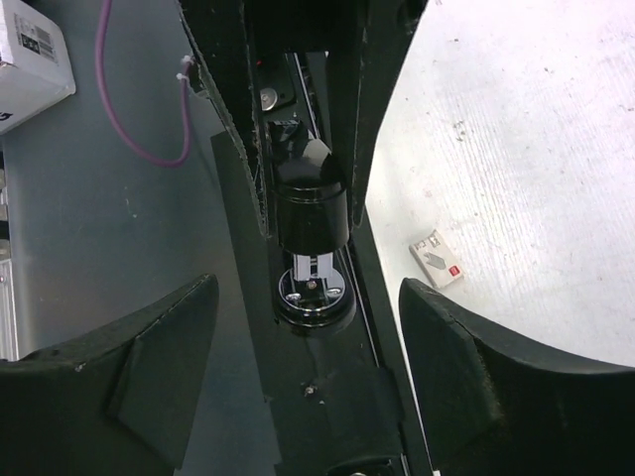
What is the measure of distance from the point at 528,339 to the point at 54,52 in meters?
0.73

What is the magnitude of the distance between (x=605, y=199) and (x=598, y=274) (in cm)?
7.0

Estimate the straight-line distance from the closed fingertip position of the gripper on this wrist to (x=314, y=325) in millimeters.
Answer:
17

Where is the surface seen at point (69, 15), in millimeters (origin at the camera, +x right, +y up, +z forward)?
(-396, 357, 623)

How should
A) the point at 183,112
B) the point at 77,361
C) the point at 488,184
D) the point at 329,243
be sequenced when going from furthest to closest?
the point at 183,112 → the point at 488,184 → the point at 329,243 → the point at 77,361

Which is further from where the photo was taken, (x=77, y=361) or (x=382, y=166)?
(x=382, y=166)

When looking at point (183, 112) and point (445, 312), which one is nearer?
point (445, 312)

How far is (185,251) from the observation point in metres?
0.50

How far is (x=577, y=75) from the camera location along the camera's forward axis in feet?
1.26

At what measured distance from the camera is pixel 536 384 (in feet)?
0.19

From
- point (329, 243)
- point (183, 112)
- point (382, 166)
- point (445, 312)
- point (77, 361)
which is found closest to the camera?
point (77, 361)

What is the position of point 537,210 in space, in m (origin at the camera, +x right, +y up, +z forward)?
(0.216, 0.025, 0.378)

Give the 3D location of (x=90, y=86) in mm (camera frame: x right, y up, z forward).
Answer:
(-343, 229, 590)

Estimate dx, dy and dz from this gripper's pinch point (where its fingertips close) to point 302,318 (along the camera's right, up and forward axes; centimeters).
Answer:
(-0.2, -1.3, 0.3)

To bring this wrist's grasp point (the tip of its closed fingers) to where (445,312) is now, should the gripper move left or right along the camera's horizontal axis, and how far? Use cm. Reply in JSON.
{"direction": "right", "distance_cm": 3.8}

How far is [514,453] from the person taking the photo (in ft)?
0.23

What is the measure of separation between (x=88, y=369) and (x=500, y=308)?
0.38 m

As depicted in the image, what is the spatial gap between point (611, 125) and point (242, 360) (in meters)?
0.46

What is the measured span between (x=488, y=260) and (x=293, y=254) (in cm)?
30.2

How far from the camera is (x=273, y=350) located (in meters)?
0.44

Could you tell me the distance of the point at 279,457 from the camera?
1.404ft

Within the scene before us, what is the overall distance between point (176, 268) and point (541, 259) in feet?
1.37

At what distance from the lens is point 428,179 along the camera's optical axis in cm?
41.5

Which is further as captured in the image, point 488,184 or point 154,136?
point 154,136

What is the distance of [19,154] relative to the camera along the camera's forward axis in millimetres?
620

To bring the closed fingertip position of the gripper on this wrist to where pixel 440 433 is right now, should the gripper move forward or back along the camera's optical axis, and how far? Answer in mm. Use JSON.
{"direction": "back", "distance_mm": 46}

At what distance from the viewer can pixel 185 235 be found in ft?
1.66
